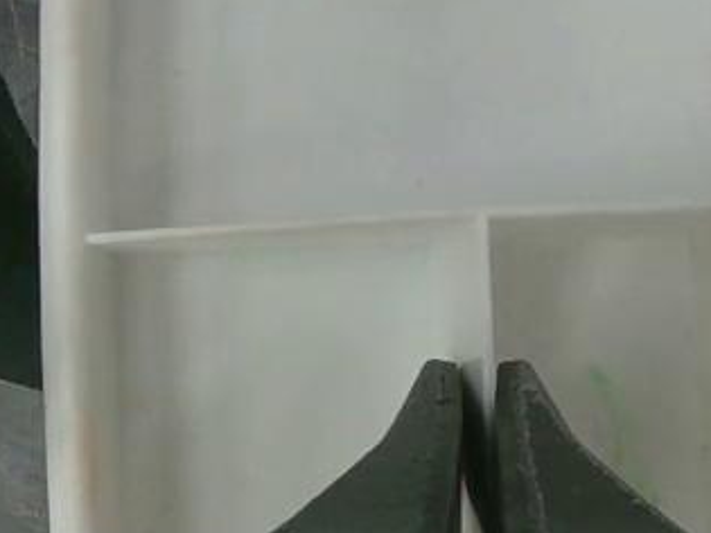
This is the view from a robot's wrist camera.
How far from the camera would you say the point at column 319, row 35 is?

17.8 cm

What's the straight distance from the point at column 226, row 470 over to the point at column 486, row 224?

6.0 cm

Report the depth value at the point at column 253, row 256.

17.0 cm

